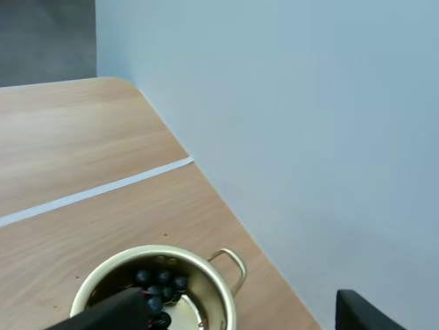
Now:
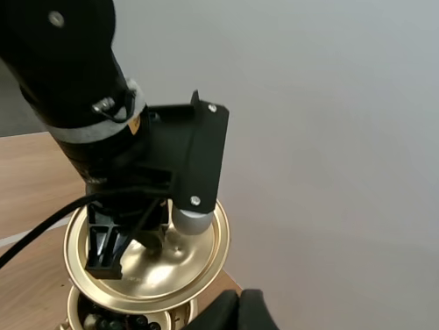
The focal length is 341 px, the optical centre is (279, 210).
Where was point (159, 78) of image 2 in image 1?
[206, 13]
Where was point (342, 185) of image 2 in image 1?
out of view
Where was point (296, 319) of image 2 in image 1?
out of view
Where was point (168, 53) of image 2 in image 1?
out of view
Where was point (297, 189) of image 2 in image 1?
[388, 184]
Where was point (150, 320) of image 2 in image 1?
out of view
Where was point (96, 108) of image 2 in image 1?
out of view
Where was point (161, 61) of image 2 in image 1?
out of view
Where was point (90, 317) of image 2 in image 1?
hidden
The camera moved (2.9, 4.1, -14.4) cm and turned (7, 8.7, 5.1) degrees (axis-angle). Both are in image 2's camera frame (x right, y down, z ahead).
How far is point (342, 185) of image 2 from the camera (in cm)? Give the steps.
Match in image 1: out of view, so can't triangulate
Depth ≈ 45.2 cm
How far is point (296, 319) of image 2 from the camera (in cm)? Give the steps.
Match in image 1: out of view, so can't triangulate
Depth ≈ 58.7 cm
